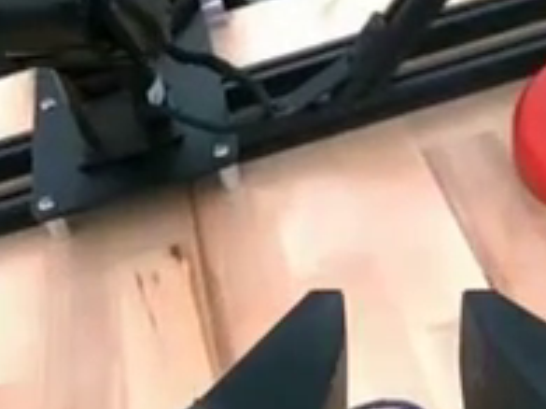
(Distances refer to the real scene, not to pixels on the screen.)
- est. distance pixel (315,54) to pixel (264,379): 536 mm
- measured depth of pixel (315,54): 604 mm
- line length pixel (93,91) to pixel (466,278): 235 mm
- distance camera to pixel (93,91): 525 mm
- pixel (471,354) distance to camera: 97 mm
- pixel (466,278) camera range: 457 mm
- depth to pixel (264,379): 81 mm
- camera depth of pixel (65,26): 452 mm
